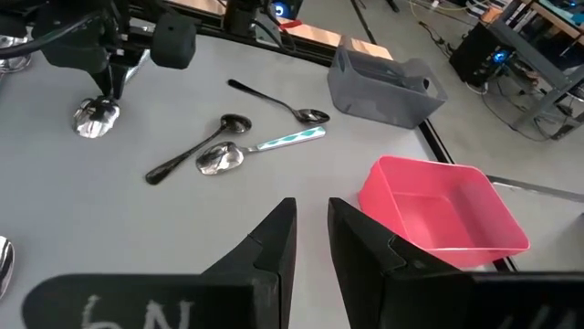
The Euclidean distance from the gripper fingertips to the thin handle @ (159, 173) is 26.9 centimeters.
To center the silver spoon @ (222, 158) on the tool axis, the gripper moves 9.5 centimeters left and 7.1 centimeters down.
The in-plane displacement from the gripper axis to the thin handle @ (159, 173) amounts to 15.6 centimeters left and 7.3 centimeters down.
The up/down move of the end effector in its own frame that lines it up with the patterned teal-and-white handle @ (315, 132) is 6.5 centimeters down.
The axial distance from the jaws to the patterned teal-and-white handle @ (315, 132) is 34.8 centimeters.
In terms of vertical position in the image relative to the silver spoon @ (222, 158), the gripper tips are further down.
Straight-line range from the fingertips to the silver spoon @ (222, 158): 27.7 centimeters.
